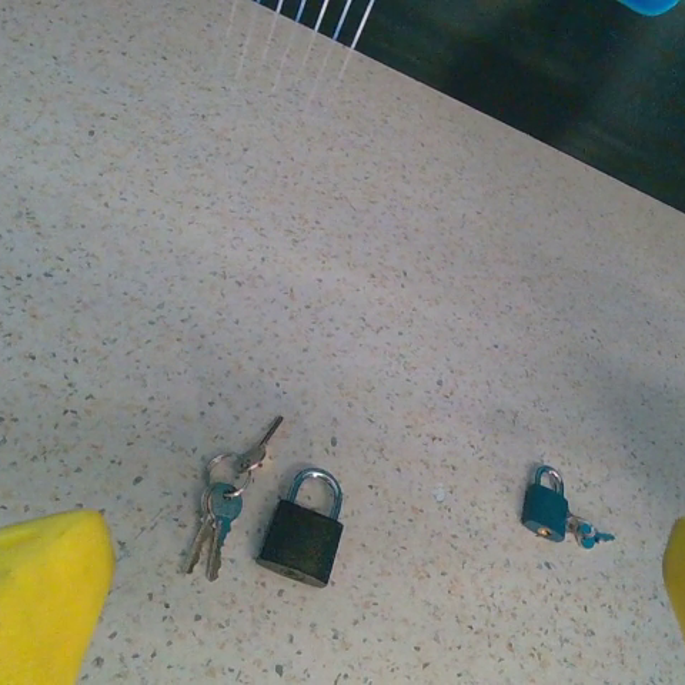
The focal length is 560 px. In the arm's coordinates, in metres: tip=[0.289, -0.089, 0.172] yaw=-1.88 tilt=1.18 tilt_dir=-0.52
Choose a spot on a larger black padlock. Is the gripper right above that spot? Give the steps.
Larger black padlock: pixel (303, 528)
Where the gripper would land: (192, 665)
Offset right in the image ≈ 0.035 m
Offset up in the image ≈ 0.054 m
Image right, in the arm's axes = (cos(yaw), sin(yaw)) = (cos(-1.88), sin(-1.88)) = (-0.304, -0.953)
Image up, in the arm's axes = (-sin(yaw), cos(yaw)) = (0.953, -0.304)
Move = offset right · image right + offset up · image up = 0.035 · (-0.304, -0.953) + 0.054 · (0.953, -0.304) = (0.041, -0.050) m
Goal = tip + move = (0.289, -0.089) + (0.041, -0.050) = (0.330, -0.139) m
Length of the move = √(0.041² + (-0.050)²) = 0.065 m
Lined up (within 0.02 m)? 0.065 ≥ 0.02, so no
